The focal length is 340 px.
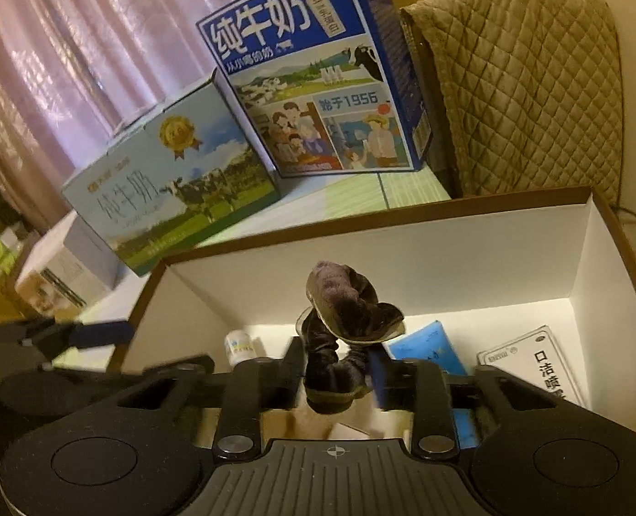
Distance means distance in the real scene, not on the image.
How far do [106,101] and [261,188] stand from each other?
3.831 feet

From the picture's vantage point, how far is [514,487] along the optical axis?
4.0 centimetres

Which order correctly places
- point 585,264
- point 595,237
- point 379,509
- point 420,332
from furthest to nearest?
point 420,332 > point 585,264 > point 595,237 > point 379,509

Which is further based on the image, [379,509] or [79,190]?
[79,190]

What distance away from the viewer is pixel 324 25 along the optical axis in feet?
0.997

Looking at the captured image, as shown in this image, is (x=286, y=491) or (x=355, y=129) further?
(x=355, y=129)

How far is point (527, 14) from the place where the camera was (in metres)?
0.345

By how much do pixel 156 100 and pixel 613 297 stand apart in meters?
1.490

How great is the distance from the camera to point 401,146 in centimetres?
39.2

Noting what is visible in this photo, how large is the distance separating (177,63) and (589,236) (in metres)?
1.407

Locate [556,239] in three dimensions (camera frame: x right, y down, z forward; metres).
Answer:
(0.156, -0.013, 0.186)

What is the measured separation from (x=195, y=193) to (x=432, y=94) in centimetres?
36.2

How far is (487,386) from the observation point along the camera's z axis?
74 millimetres

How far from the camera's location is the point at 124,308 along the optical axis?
0.481 meters

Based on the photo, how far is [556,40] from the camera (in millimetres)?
368

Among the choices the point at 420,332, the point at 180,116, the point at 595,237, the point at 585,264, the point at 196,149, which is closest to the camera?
the point at 595,237

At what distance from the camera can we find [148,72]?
43.18 inches

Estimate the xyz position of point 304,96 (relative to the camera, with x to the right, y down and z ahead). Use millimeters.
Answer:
(-18, -200, 391)

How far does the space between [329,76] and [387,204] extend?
0.166m

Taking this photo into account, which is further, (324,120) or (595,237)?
(324,120)

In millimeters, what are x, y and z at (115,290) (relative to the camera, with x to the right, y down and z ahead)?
(-358, 56, 528)

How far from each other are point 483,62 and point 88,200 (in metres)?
0.603
